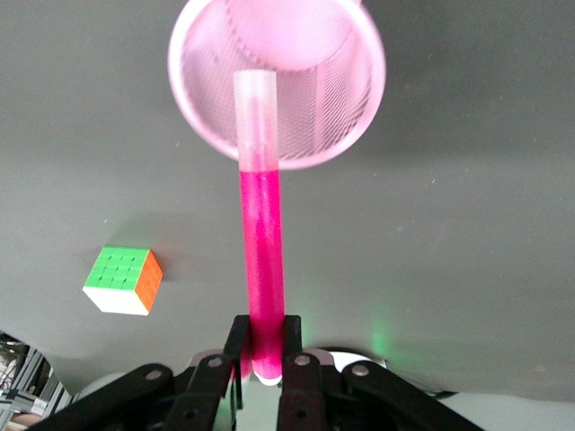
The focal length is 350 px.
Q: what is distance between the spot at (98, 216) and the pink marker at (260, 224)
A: 32.6 centimetres
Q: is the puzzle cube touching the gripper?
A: No, it's off to the left on the grey surface.
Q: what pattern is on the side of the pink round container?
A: mesh of small holes
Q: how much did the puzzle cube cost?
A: can't tell from the photo
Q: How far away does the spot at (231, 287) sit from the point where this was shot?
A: It's about 48.9 centimetres away.
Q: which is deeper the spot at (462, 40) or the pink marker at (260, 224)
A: The more distant is the spot at (462, 40).
